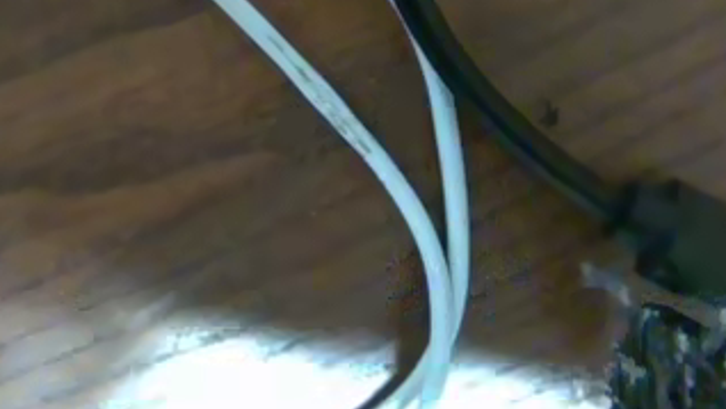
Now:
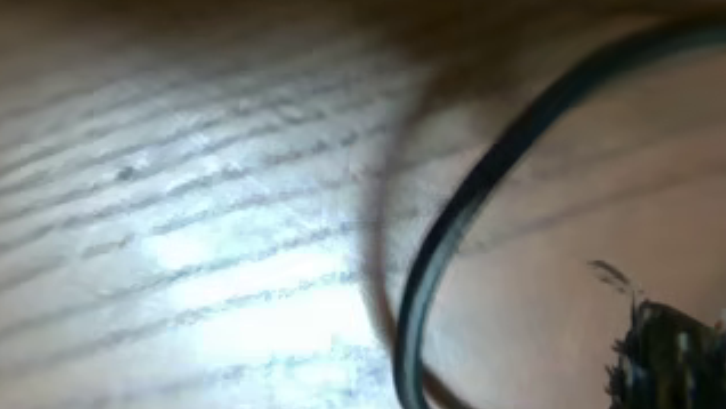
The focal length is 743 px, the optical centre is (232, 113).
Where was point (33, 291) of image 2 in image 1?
out of view
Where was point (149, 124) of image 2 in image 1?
out of view
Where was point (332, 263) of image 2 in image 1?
out of view
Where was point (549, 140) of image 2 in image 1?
out of view
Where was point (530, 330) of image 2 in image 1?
out of view
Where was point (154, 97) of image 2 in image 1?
out of view
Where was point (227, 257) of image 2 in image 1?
out of view
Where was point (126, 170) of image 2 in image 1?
out of view
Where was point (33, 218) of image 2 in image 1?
out of view
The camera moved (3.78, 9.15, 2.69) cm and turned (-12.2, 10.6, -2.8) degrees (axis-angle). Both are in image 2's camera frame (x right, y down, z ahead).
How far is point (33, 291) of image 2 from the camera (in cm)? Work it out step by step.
Match in image 1: out of view, so can't triangulate
Depth by eye ≈ 12.6 cm
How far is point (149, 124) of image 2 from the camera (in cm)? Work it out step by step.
Match in image 1: out of view, so can't triangulate
Depth by eye ≈ 11.7 cm
